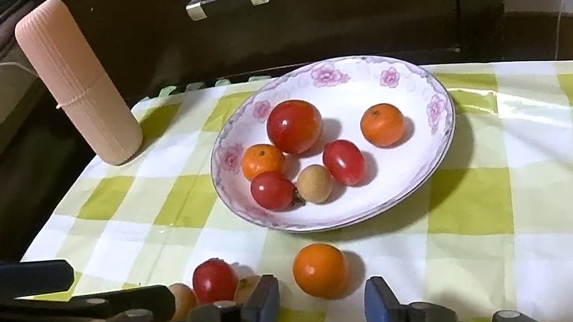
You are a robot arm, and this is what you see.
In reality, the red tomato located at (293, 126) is 41 mm wide.
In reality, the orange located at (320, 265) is 32 mm wide.
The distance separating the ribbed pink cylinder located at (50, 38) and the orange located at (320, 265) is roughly 309 mm.
